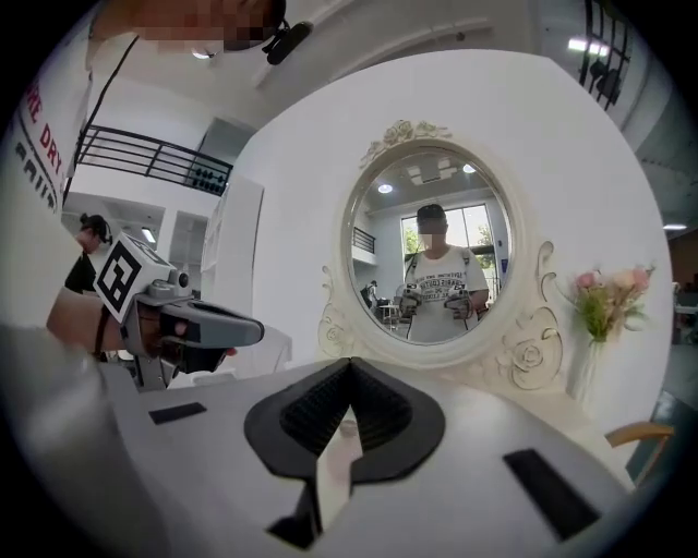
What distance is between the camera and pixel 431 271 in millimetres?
396

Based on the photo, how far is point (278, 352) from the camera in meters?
0.756

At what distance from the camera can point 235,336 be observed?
13.3 cm

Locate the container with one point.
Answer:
(347, 426)

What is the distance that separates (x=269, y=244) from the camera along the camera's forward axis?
0.929 meters

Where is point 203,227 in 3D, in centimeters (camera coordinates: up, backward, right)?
(102.8, -264.8, -301.7)

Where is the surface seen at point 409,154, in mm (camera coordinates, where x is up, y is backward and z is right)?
(396, -441, 191)

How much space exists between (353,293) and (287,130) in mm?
1527

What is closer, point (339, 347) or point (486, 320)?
point (486, 320)

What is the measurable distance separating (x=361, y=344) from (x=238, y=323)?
1.258 ft

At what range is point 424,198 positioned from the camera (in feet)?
1.369

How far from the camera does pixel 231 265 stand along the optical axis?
37.76 inches

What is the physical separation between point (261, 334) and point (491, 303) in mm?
433

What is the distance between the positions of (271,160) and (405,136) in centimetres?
128.0

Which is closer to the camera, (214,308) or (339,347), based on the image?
(214,308)

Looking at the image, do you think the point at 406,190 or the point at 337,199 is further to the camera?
the point at 337,199

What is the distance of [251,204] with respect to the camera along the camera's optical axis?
107.3cm

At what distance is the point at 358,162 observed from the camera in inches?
19.86
